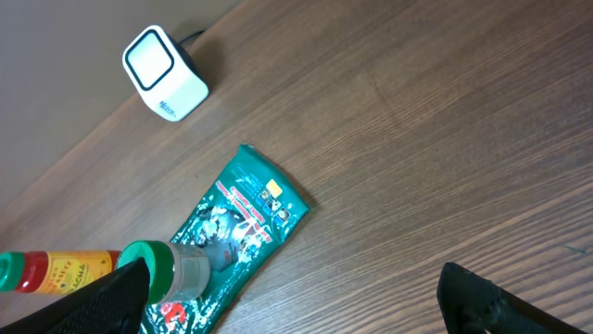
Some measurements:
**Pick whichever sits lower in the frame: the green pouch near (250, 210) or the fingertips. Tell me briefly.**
In the frame, the fingertips appear lower than the green pouch near (250, 210).

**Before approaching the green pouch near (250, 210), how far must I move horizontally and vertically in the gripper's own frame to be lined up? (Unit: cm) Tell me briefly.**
Move 5.2cm left and 12.3cm down.

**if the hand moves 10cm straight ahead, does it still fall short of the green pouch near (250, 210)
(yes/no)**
yes

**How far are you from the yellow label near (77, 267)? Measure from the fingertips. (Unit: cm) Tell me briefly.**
The yellow label near (77, 267) is 38.2cm away.

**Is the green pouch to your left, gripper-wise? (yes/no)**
yes

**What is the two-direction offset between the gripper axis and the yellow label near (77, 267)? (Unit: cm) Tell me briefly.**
Move the gripper 26.3cm left and 18.9cm down.

